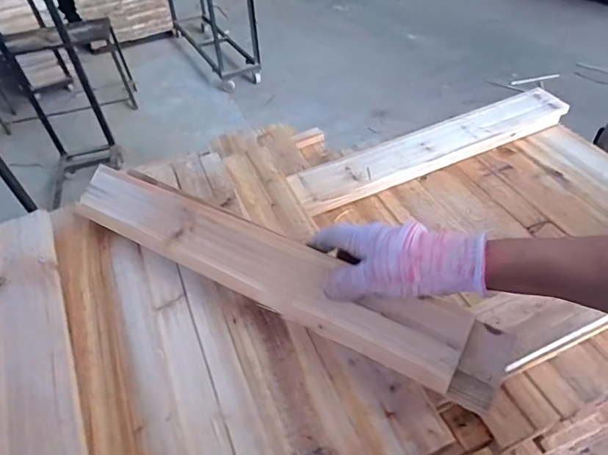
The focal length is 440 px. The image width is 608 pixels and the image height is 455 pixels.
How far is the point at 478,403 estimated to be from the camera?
37.0 centimetres

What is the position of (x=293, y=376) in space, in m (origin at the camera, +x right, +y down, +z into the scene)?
(-0.010, 0.143, 0.420)

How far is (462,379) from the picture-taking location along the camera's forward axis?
0.377 meters

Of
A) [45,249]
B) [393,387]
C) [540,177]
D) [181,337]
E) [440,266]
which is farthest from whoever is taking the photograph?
[540,177]

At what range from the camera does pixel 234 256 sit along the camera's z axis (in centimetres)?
48.0

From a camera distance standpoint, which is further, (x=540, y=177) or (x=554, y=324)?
(x=540, y=177)

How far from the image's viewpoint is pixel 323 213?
0.648 metres

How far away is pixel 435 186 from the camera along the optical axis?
2.198 feet

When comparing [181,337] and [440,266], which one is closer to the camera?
[440,266]

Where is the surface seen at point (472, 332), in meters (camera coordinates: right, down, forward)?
(0.146, 0.091, 0.381)

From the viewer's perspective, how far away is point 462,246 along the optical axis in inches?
14.57

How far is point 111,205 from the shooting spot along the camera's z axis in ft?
1.849

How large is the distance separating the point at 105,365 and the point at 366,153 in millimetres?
468

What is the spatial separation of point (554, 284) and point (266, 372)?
27.0 centimetres

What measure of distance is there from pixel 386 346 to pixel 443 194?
0.335 metres

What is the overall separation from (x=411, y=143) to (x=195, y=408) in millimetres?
500

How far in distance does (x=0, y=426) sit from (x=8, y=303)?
135 millimetres

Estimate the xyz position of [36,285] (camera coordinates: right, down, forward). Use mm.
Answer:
(-292, 64, 480)

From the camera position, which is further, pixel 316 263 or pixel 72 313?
pixel 72 313

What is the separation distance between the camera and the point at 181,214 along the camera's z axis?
0.519 m

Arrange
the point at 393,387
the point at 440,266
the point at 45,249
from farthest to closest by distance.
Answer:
the point at 45,249 → the point at 393,387 → the point at 440,266

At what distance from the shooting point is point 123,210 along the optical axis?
554 mm

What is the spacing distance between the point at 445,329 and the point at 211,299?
250 mm
